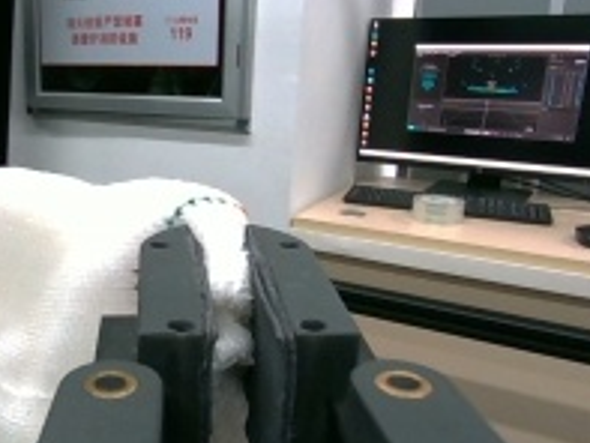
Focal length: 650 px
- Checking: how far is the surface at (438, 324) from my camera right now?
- 102.8 centimeters
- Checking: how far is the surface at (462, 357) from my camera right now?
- 140.4 centimeters
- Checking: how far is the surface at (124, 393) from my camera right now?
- 6.6 centimeters
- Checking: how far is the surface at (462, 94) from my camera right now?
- 169.1 centimeters
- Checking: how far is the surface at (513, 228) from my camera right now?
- 145.5 centimeters
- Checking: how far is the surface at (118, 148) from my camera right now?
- 155.1 centimeters
